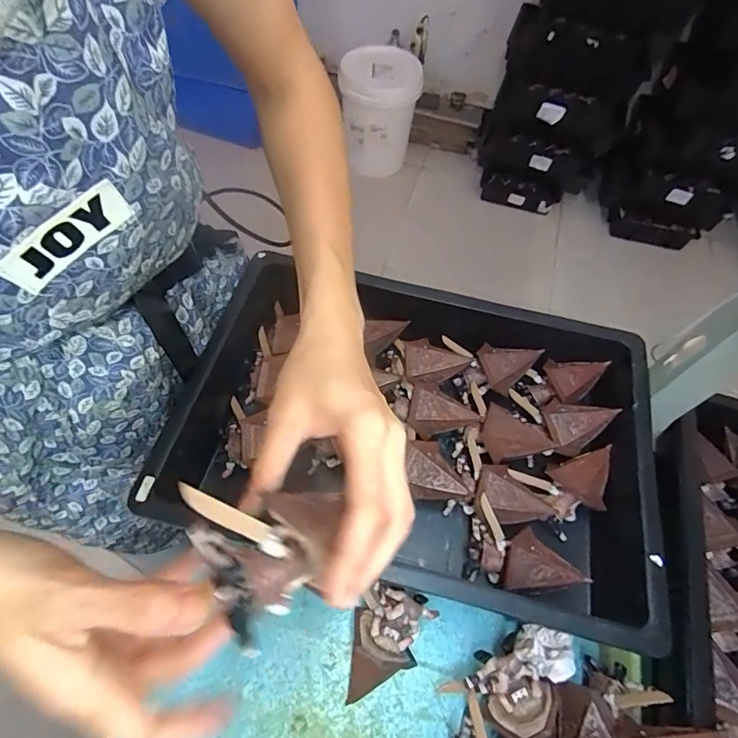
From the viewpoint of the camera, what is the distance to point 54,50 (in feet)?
0.555

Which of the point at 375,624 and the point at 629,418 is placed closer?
the point at 375,624

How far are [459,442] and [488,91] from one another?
161.8 centimetres

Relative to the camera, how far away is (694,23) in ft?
4.312

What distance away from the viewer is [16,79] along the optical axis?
163 millimetres

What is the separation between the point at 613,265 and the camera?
1.718m

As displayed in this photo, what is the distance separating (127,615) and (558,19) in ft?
5.271

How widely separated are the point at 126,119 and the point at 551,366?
0.468 meters

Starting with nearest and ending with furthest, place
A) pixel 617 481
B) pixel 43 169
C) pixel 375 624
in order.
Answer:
pixel 43 169 < pixel 375 624 < pixel 617 481

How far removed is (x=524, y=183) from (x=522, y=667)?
5.381ft

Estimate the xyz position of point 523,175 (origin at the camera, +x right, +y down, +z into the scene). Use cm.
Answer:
(54.9, -68.8, 163.6)

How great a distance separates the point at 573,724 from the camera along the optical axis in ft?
1.205

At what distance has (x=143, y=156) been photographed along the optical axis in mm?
229

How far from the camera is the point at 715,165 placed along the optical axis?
1.415m

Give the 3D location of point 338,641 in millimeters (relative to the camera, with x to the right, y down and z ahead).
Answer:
(-28, 251, 424)

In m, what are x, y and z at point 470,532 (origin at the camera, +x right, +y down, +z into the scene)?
(0.105, 0.168, 0.473)

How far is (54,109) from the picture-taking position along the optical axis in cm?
18.0

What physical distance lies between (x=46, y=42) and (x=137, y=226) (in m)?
0.100

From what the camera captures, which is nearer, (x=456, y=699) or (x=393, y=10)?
(x=456, y=699)

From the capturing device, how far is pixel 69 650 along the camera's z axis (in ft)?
0.597

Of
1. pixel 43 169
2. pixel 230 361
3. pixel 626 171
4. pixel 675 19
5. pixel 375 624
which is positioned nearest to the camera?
pixel 43 169

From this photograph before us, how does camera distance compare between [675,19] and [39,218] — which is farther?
[675,19]

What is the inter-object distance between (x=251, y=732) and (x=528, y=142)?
173.5 cm
